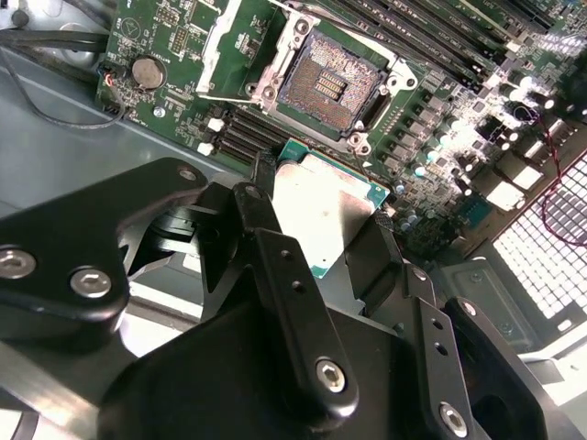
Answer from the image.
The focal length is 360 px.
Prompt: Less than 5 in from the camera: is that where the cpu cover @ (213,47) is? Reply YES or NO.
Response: NO.

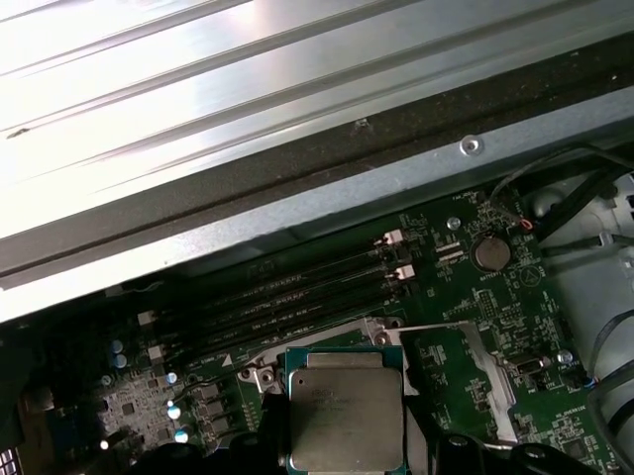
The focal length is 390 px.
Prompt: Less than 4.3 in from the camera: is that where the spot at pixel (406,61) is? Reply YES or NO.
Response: NO.

